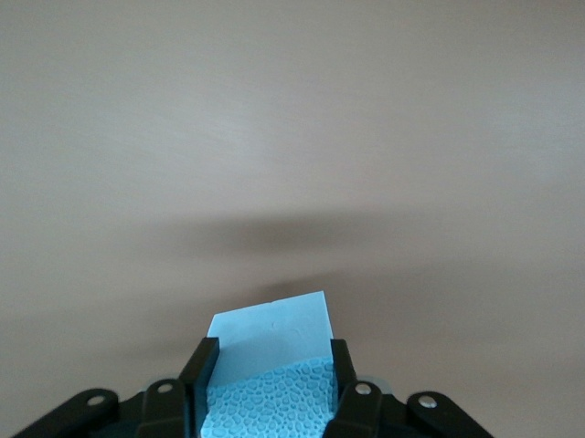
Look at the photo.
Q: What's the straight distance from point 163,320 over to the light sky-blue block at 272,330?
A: 15.9cm
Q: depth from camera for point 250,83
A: 26.8cm
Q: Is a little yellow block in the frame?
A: no
